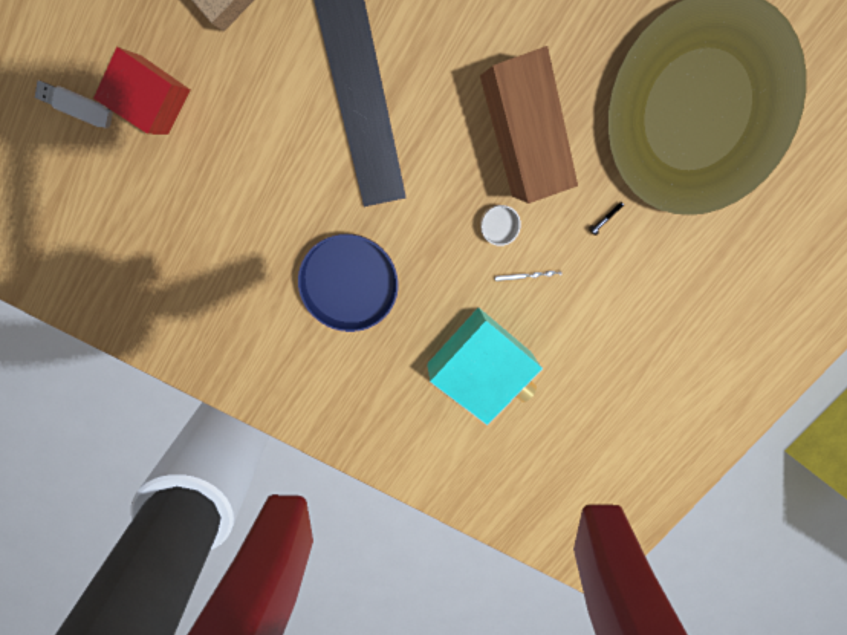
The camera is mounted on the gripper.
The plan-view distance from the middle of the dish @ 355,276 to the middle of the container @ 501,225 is 5 in.
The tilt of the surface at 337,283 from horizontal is 0 degrees.
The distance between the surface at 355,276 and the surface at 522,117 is 7 in.
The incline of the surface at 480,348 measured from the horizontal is 0 degrees.
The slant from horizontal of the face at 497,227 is 0 degrees.
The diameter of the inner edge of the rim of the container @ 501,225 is 1 in.
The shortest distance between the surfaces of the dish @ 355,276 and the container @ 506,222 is 3 in.
